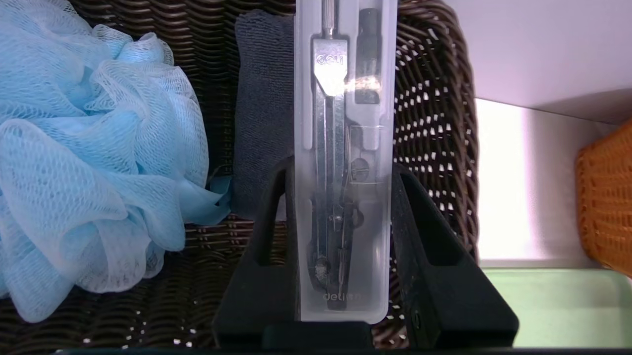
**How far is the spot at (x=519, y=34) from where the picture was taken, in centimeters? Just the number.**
23.0

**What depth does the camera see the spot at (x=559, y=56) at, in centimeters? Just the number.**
25.4

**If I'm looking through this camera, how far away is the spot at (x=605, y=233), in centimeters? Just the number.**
31.2

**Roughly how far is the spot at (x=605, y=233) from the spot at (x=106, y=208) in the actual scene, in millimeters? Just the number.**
416

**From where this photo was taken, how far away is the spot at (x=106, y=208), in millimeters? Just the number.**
119

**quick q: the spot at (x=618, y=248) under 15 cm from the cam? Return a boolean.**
False

